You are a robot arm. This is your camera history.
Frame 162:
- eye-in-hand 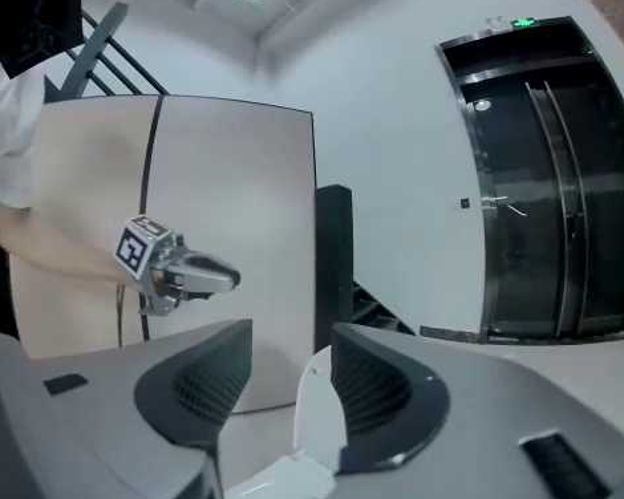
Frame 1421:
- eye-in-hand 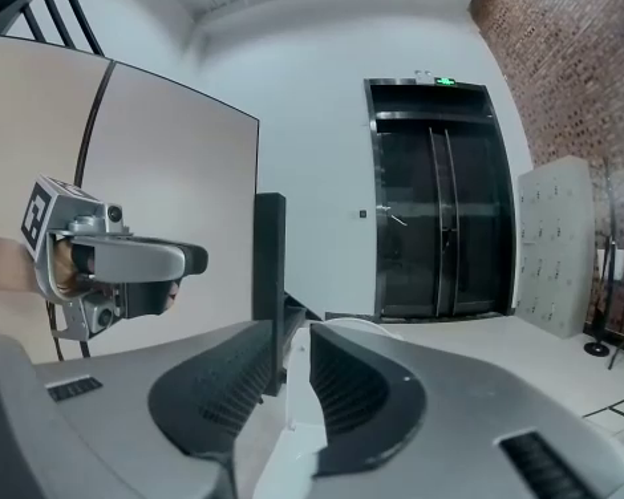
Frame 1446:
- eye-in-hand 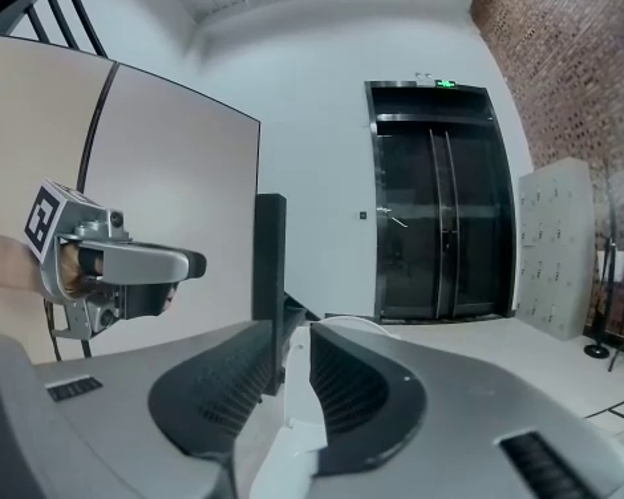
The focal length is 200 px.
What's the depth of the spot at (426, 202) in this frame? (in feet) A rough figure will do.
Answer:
That's 8 feet.
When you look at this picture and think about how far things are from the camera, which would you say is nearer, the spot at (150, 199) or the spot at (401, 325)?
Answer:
Going with the spot at (150, 199).
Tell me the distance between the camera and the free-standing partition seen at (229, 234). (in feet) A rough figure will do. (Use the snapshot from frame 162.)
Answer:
That's 3 feet.
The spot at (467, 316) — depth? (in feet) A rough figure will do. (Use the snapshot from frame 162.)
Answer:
The camera is 6 feet from the spot at (467, 316).
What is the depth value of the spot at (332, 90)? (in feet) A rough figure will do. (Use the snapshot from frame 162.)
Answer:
Roughly 8 feet from the viewpoint.
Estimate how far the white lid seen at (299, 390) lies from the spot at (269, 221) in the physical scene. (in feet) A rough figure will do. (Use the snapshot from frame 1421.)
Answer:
~3 feet
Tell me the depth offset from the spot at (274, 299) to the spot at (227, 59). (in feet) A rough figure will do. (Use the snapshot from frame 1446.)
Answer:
The spot at (227, 59) is farther by 4 feet.
